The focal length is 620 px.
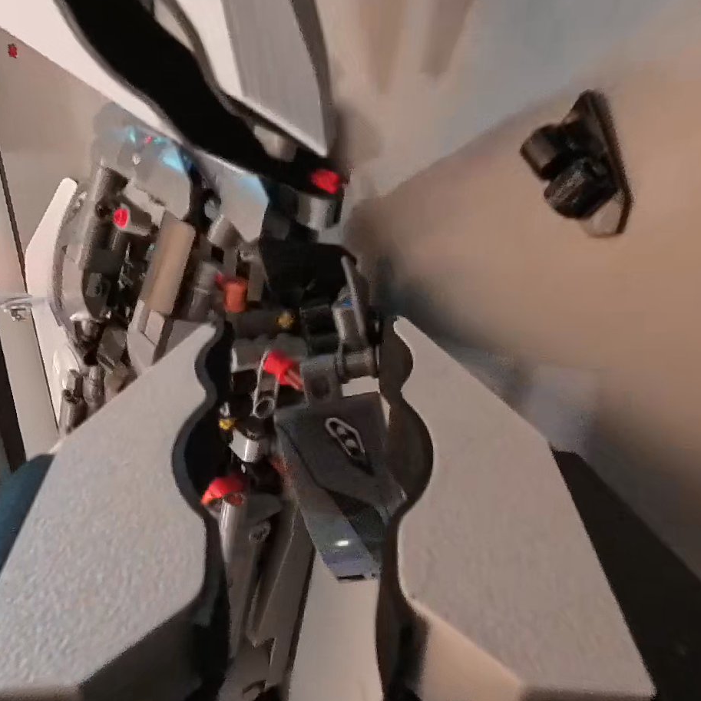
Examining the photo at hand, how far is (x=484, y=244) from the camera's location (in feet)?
0.442

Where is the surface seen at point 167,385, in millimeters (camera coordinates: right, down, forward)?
(-33, 7, 106)

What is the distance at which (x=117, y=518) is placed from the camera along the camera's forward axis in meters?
0.078

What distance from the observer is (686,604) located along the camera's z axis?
72 millimetres

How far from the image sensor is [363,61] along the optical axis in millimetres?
155

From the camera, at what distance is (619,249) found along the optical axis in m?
0.113

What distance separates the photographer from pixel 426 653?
68mm

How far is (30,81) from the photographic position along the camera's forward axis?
1.227 feet

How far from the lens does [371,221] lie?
0.160m

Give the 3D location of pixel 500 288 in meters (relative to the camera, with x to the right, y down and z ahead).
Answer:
(0.030, -0.012, 0.133)

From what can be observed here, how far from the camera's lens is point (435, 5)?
137mm
